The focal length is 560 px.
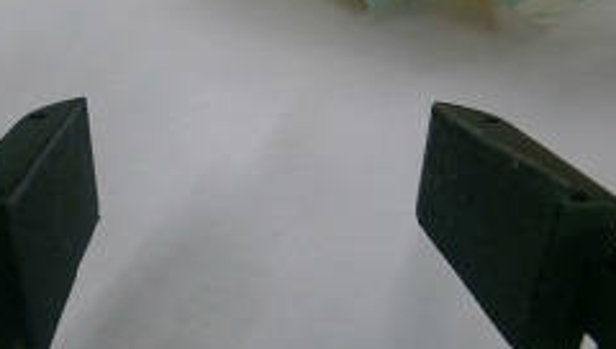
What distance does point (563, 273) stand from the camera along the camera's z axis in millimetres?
82

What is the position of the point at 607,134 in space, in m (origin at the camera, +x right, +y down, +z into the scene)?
(0.086, -0.012, 0.177)

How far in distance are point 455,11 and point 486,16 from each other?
0.033 feet

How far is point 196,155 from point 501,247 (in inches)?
3.31

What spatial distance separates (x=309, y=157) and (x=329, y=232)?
2.2 centimetres

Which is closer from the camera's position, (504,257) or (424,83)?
(504,257)

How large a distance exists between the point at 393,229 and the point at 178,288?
57 millimetres

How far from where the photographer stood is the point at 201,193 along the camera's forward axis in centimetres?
14.3

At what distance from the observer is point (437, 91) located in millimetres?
173

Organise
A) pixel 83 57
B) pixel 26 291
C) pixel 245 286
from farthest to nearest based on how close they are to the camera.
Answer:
pixel 83 57 → pixel 245 286 → pixel 26 291

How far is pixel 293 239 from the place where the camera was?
0.467 ft

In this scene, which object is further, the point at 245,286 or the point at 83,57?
the point at 83,57

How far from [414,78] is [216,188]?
0.231 feet

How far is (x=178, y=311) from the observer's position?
0.13m

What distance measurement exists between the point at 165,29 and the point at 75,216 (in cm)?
8.9

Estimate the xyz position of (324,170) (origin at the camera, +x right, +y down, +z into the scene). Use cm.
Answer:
(0.4, -0.1, 15.3)

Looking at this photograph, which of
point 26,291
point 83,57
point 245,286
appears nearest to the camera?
point 26,291

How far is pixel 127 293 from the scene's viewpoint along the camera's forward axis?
0.420 feet

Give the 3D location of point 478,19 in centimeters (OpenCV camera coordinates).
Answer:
(5.4, -5.0, 18.9)

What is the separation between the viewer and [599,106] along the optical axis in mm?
181

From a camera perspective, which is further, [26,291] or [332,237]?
[332,237]

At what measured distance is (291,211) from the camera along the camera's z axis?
0.477 ft

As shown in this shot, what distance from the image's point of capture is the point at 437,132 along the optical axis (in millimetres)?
106
